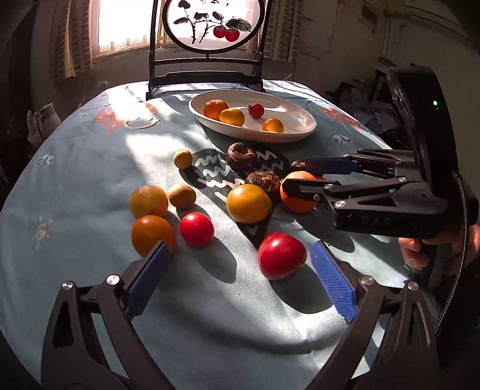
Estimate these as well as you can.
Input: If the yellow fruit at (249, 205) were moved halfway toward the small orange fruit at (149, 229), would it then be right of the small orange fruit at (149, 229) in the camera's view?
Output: yes
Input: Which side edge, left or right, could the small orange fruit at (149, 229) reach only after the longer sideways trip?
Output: right
